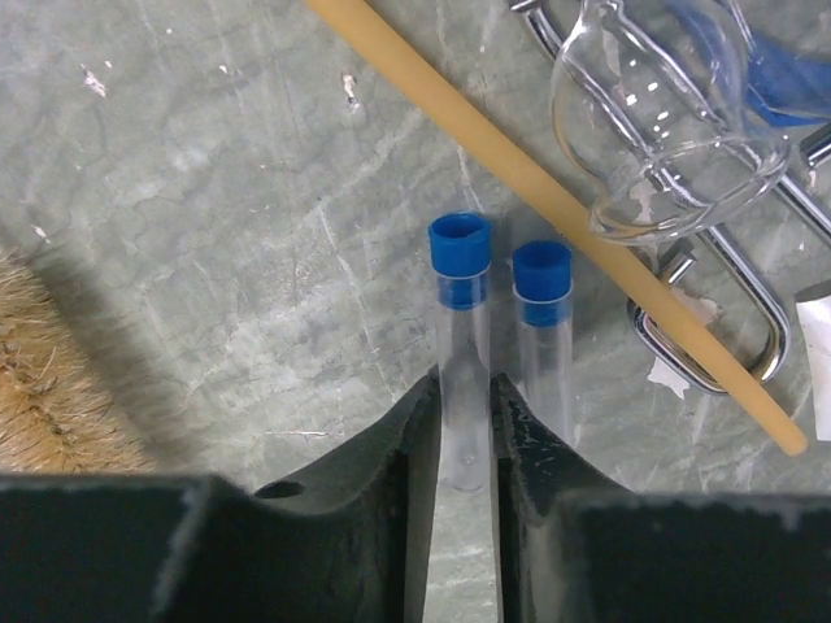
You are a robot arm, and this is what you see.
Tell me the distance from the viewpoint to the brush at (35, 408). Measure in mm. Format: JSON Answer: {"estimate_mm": 125}
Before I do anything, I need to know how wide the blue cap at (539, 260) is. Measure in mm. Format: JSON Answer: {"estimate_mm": 12}
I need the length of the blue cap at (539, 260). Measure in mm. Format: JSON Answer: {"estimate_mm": 20}
